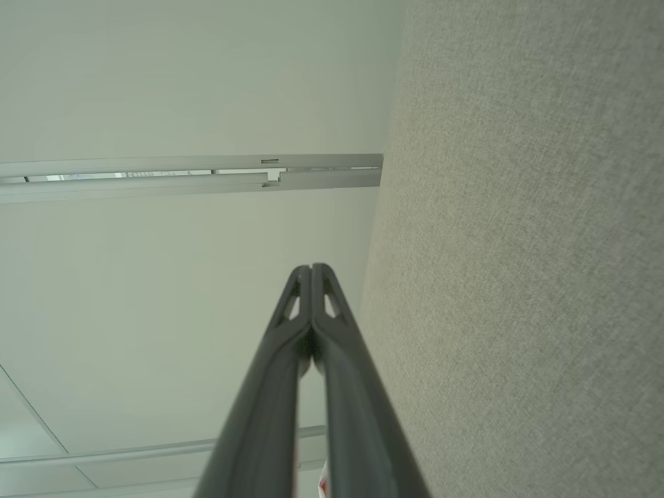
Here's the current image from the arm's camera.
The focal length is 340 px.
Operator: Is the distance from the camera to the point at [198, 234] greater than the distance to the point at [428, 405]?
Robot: yes
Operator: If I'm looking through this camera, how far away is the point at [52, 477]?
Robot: I'd say 98.8 centimeters.
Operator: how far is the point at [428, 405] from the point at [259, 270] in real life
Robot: 49.0 centimeters or so.
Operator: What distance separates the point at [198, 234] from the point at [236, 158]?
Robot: Straight line: 17.7 centimeters.
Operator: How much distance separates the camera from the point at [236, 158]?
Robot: I'd estimate 59.8 centimeters.
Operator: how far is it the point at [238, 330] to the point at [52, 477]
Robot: Straight line: 88.9 centimeters.
